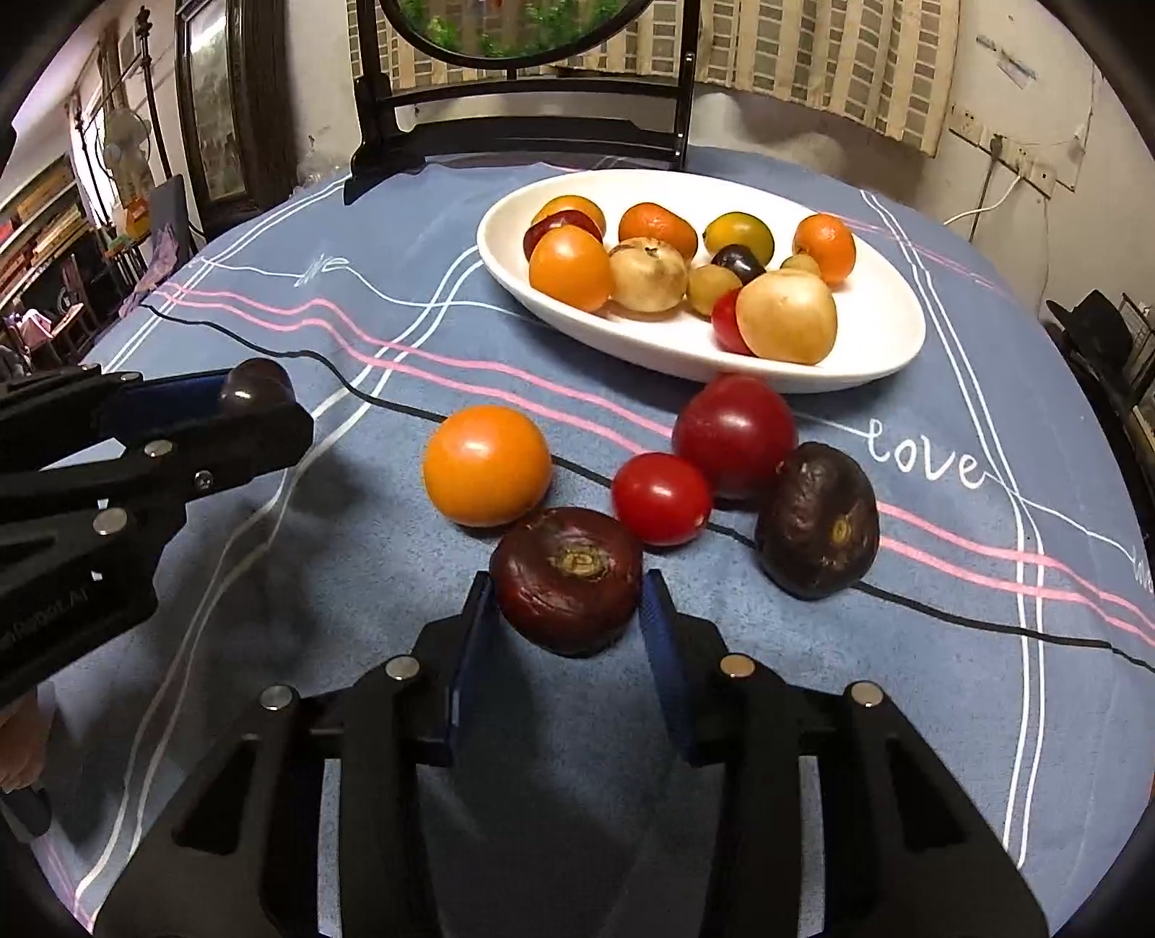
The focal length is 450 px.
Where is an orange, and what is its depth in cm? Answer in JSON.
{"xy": [487, 467], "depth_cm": 12.3}
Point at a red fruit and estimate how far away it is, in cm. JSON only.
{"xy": [735, 431], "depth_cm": 12.6}
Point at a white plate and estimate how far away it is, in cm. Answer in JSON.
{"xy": [880, 314], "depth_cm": 19.9}
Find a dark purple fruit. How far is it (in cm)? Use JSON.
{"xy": [816, 535], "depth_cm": 11.1}
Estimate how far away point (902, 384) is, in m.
0.181
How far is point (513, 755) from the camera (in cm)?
9.9
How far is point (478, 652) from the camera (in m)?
0.092
